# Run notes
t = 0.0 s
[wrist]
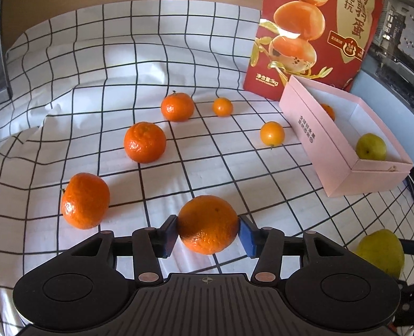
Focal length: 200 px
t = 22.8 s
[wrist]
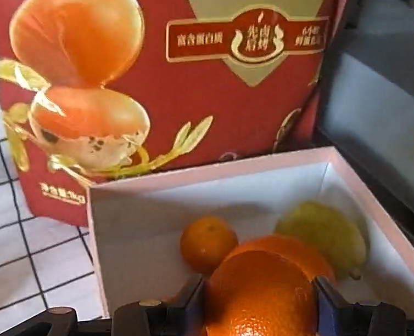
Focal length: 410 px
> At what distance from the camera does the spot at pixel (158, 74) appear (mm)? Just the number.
251
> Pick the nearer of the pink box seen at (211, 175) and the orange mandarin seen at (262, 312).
orange mandarin
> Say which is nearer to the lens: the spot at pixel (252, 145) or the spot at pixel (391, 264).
spot at pixel (391, 264)
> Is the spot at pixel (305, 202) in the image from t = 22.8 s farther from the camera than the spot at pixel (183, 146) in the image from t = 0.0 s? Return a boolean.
True
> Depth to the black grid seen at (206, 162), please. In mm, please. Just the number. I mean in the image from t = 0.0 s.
222
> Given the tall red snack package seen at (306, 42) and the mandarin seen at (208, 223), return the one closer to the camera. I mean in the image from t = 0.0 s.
mandarin
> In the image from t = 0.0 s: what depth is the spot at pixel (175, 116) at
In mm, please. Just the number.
248
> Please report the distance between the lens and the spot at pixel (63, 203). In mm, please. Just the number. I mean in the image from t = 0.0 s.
124
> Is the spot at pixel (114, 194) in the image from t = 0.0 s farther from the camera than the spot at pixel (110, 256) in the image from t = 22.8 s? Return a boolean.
False
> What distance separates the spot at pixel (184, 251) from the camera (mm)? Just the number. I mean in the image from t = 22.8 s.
292
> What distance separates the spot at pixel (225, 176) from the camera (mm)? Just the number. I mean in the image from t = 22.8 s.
303
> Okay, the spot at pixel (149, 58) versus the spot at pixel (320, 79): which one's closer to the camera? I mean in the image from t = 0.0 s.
spot at pixel (149, 58)
